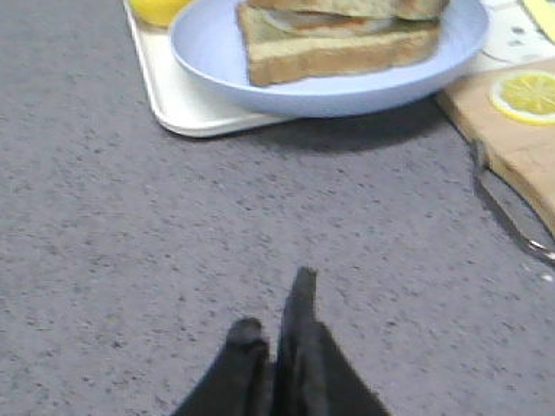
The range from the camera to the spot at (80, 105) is 512 mm.
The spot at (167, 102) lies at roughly 504 mm from the camera.
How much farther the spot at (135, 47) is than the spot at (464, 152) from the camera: 121 mm.
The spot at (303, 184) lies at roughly 434 mm from the camera.
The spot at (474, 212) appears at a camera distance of 407 mm.
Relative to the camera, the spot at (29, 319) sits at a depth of 365 mm.
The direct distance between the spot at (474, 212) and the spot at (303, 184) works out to 102 mm.
